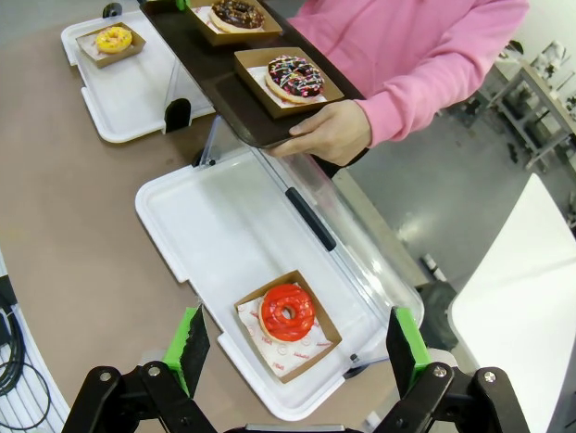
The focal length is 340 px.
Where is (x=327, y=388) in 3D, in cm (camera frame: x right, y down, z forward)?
(6.2, 27.2, 48.3)

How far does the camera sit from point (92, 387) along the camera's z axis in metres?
0.079

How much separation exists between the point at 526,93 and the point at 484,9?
528.3 cm

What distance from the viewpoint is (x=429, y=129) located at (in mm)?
2835

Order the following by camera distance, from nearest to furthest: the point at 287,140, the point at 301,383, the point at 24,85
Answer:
the point at 287,140
the point at 301,383
the point at 24,85

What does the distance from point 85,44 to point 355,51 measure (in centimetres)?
65.7

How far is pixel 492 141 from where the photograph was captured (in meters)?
3.397

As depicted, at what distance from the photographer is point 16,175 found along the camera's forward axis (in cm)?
46.7

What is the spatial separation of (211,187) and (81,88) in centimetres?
35.9

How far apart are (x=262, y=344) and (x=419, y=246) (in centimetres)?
184.8

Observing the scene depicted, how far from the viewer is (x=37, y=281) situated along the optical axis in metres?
0.414

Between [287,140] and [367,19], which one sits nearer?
[287,140]

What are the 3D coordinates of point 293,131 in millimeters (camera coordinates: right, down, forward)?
(7, -114, 440)

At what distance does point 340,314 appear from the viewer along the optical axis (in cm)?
58.0

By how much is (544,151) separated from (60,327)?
503.3 cm

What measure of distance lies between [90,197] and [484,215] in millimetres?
2953

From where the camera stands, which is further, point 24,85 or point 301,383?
point 24,85

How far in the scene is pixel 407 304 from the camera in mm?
421

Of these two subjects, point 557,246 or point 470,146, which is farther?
point 470,146

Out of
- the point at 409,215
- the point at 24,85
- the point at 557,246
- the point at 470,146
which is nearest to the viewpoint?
the point at 24,85

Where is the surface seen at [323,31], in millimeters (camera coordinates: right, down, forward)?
(83, -436, 704)

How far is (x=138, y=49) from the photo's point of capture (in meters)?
0.681

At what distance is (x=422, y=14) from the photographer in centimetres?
56.2
